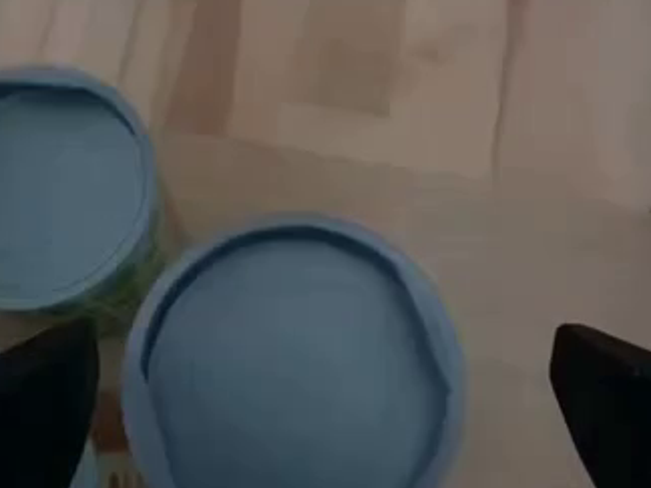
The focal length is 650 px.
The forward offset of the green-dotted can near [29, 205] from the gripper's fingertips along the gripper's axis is 6.0 cm.
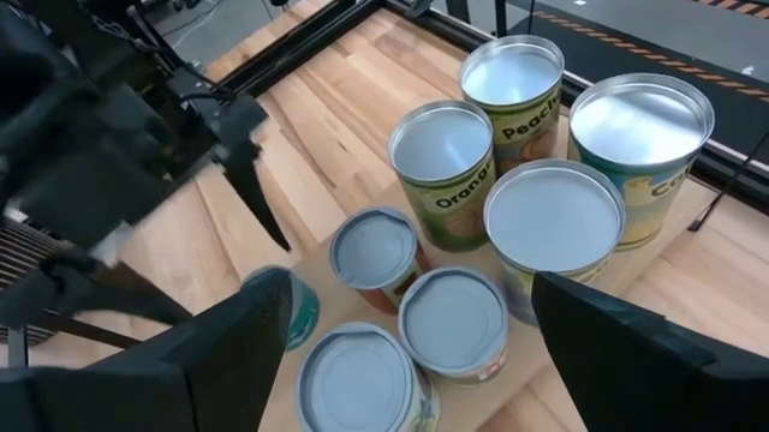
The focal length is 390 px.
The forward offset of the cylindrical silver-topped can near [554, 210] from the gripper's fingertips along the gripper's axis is 10.0 cm.
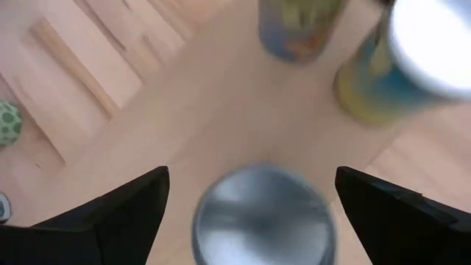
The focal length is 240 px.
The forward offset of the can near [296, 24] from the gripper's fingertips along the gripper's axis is 7.5 cm.
